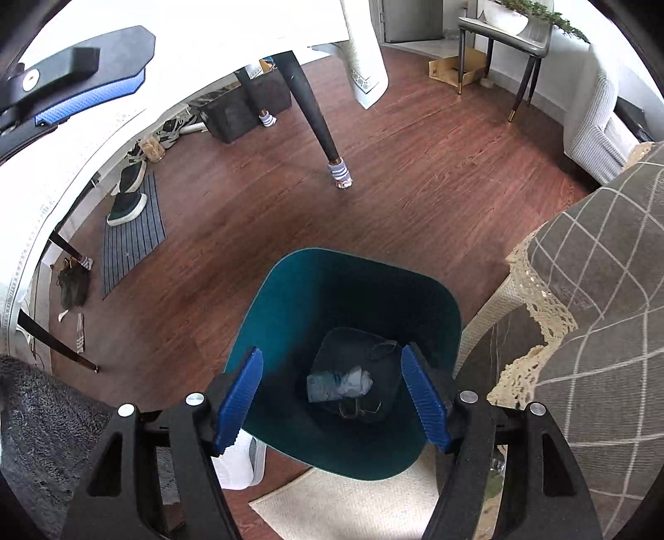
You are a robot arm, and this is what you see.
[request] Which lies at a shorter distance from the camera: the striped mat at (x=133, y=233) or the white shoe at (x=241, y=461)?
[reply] The white shoe.
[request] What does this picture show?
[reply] A gripper with blue pads is over a dark teal bin on a reddish-brown wood floor, in a room with covered furniture, shoes and a white-topped table.
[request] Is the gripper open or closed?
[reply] It is open.
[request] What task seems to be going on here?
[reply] Something seems to be getting dropped into or picked out of a bin.
